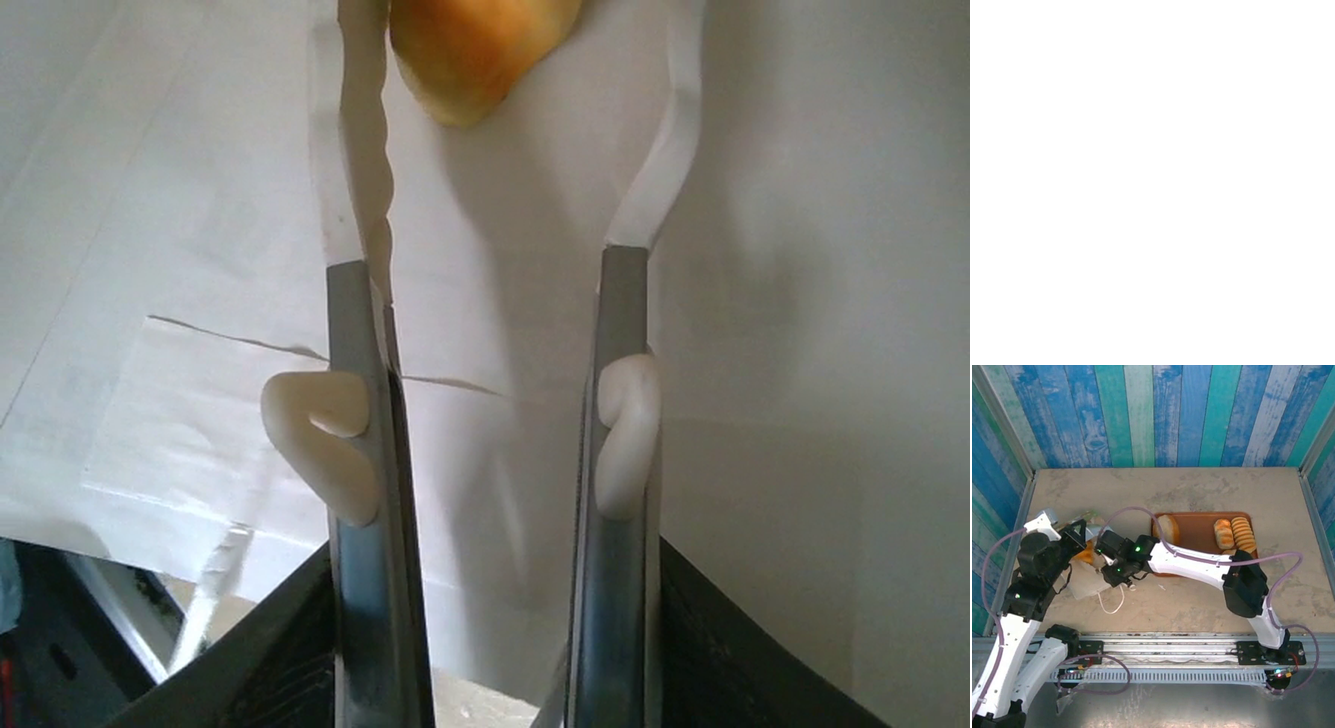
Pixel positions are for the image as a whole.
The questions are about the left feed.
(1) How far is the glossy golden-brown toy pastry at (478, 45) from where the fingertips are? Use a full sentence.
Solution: Measured from the fingertips, the glossy golden-brown toy pastry at (478, 45) is 5.3 inches away.
